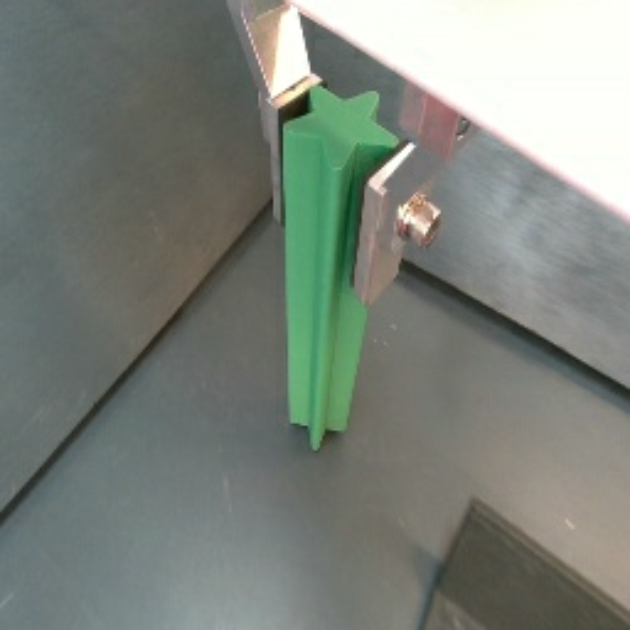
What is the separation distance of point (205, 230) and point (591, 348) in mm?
274

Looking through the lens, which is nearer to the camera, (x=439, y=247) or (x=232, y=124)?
(x=439, y=247)

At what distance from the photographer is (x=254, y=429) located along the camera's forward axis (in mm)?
240

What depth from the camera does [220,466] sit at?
0.228 metres

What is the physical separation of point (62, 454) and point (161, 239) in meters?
0.118

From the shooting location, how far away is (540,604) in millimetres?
174

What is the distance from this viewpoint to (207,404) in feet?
0.812

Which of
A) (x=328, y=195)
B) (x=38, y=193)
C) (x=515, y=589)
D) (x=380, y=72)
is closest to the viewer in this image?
(x=328, y=195)

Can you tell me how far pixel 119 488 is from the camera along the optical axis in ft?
0.726

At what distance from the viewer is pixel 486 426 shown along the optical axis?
242 millimetres

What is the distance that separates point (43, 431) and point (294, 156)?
19.3cm

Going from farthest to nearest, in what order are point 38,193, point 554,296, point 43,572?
point 554,296 → point 38,193 → point 43,572

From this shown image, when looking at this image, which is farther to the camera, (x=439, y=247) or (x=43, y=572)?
(x=439, y=247)

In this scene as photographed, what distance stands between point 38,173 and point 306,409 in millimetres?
188

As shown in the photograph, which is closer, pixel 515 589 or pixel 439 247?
pixel 515 589

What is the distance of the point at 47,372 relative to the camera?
222 millimetres

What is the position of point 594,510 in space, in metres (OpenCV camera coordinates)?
(0.164, 0.083, 0.218)

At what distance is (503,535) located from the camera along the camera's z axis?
17.8 centimetres

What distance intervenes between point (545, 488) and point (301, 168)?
202mm

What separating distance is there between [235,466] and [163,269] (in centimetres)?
11.5

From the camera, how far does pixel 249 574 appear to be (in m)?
0.201

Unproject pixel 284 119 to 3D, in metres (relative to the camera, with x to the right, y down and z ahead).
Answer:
(-0.008, -0.052, 0.134)

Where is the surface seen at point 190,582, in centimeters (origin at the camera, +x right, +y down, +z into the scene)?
(-6.1, 10.3, 19.9)
